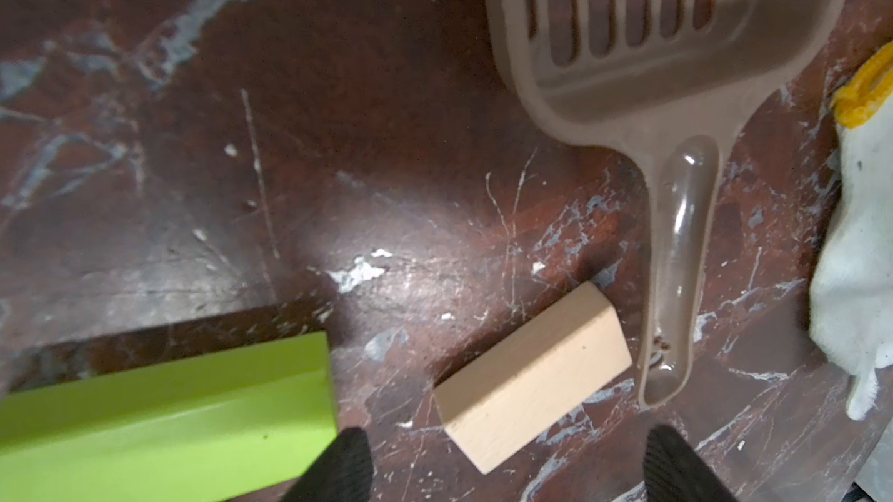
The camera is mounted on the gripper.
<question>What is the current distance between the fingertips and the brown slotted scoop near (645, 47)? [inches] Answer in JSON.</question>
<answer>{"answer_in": 3.9}</answer>
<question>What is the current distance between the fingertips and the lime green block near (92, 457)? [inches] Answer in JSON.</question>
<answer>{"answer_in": 3.2}</answer>
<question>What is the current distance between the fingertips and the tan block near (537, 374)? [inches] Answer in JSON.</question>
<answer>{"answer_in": 1.2}</answer>
